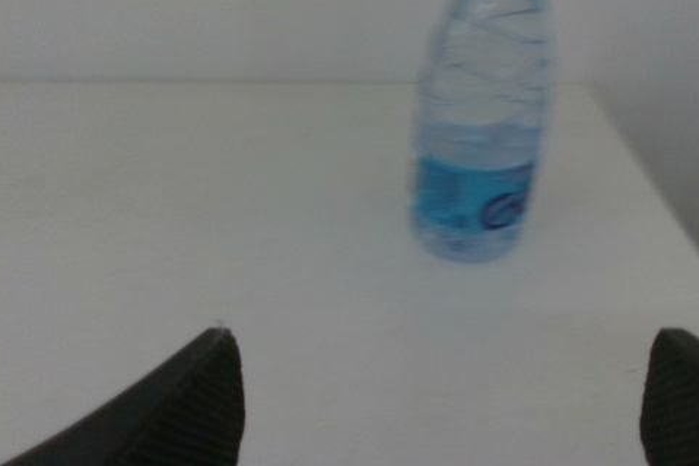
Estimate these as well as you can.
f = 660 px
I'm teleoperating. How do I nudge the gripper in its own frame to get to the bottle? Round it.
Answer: right: 3 cm / up: 0 cm / forward: 20 cm
